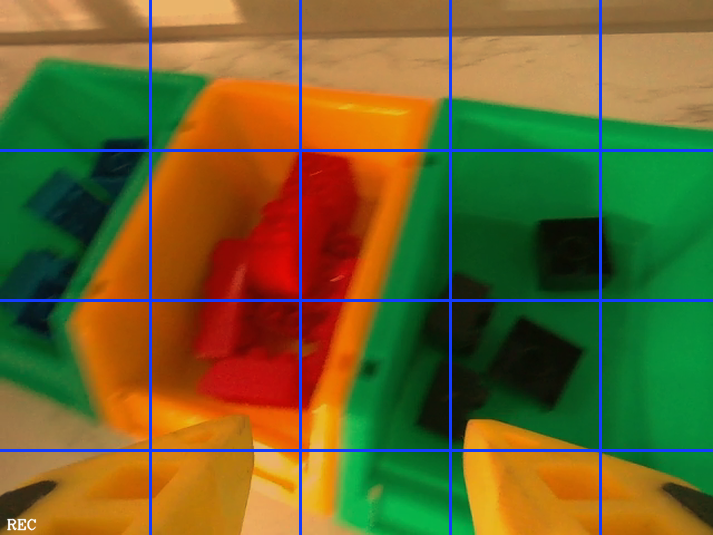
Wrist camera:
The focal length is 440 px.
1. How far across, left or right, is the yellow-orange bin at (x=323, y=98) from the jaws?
Approximately 0.7 inches left.
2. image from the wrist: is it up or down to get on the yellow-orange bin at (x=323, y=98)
In the picture, up.
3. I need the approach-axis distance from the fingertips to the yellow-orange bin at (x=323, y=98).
Around 6.1 inches to go.
